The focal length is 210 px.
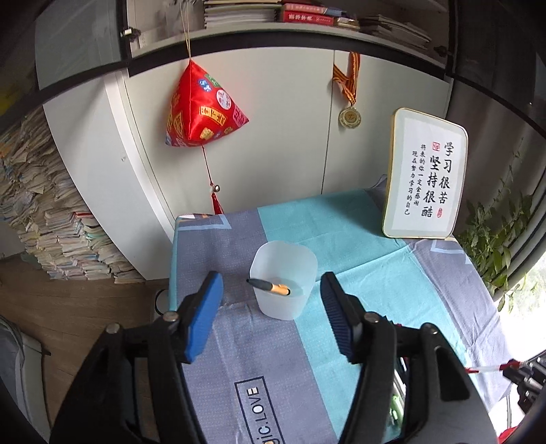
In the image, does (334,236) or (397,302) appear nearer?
(397,302)

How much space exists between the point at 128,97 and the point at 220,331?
0.54 metres

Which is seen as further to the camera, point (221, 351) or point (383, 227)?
point (383, 227)

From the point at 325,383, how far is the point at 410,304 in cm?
18.3

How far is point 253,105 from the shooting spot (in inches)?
17.97

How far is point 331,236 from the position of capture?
369 mm

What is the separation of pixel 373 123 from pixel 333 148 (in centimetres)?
15.8

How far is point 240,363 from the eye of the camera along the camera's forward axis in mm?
227

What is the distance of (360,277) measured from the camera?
1.010 feet

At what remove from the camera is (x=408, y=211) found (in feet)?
1.10

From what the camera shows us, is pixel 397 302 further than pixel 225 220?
No

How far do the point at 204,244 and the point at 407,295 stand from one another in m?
0.36

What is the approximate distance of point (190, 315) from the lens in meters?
0.08

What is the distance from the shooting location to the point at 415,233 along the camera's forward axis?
1.141 feet

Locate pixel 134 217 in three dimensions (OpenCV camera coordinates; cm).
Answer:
(-42.7, -1.8, 53.6)

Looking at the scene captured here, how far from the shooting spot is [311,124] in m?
0.53

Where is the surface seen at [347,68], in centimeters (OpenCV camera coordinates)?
(19.1, -40.4, 41.5)

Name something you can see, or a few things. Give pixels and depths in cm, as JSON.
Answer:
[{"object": "frosted plastic cup", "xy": [283, 278], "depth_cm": 23.1}]
